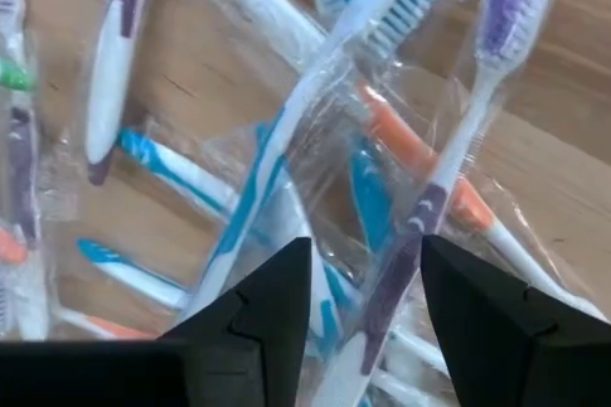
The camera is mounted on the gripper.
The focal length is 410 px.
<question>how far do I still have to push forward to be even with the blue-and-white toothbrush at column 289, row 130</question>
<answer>20 mm</answer>
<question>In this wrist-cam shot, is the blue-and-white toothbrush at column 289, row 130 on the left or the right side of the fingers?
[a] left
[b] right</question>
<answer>a</answer>
